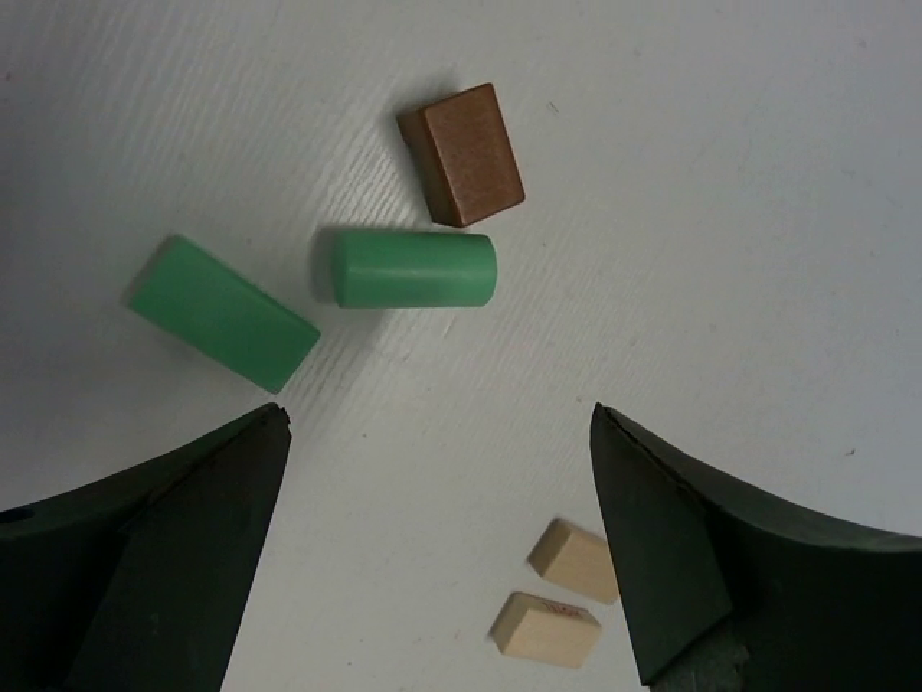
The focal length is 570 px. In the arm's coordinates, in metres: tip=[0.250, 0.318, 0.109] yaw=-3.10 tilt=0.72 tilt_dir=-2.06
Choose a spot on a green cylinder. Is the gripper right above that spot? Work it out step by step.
Green cylinder: pixel (415, 268)
Going straight down, the gripper lands at: (352, 334)
Error right in the picture ≈ 0.018 m
Error up in the picture ≈ 0.029 m
Picture right, in the arm's axes = (cos(yaw), sin(yaw)) = (cos(-3.10), sin(-3.10)) = (-0.999, -0.042)
Picture up, in the arm's axes = (-sin(yaw), cos(yaw)) = (0.042, -0.999)
Move = error right · picture right + error up · picture up = 0.018 · (-0.999, -0.042) + 0.029 · (0.042, -0.999) = (-0.017, -0.030) m
New position = tip + move = (0.250, 0.318) + (-0.017, -0.030) = (0.233, 0.288) m
Length of the move = √((-0.017)² + (-0.030)²) = 0.034 m
Lined up (within 0.02 m)? 0.034 ≥ 0.02, so no
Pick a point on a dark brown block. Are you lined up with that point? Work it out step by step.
Dark brown block: pixel (461, 154)
Going straight down, the gripper lands at: (352, 334)
Error right in the picture ≈ 0.035 m
Error up in the picture ≈ 0.070 m
Picture right, in the arm's axes = (cos(yaw), sin(yaw)) = (cos(-3.10), sin(-3.10)) = (-0.999, -0.042)
Picture up, in the arm's axes = (-sin(yaw), cos(yaw)) = (0.042, -0.999)
Move = error right · picture right + error up · picture up = 0.035 · (-0.999, -0.042) + 0.070 · (0.042, -0.999) = (-0.032, -0.071) m
New position = tip + move = (0.250, 0.318) + (-0.032, -0.071) = (0.218, 0.247) m
Length of the move = √((-0.032)² + (-0.071)²) = 0.078 m
Lined up (within 0.02 m)? 0.078 ≥ 0.02, so no
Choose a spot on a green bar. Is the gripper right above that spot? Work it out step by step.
Green bar: pixel (221, 313)
Going straight down, the gripper lands at: (352, 334)
Error right in the picture ≈ -0.049 m
Error up in the picture ≈ 0.015 m
Picture right, in the arm's axes = (cos(yaw), sin(yaw)) = (cos(-3.10), sin(-3.10)) = (-0.999, -0.042)
Picture up, in the arm's axes = (-sin(yaw), cos(yaw)) = (0.042, -0.999)
Move = error right · picture right + error up · picture up = -0.049 · (-0.999, -0.042) + 0.015 · (0.042, -0.999) = (0.050, -0.013) m
New position = tip + move = (0.250, 0.318) + (0.050, -0.013) = (0.300, 0.305) m
Length of the move = √(0.050² + (-0.013)²) = 0.052 m
Lined up (within 0.02 m)? 0.052 ≥ 0.02, so no
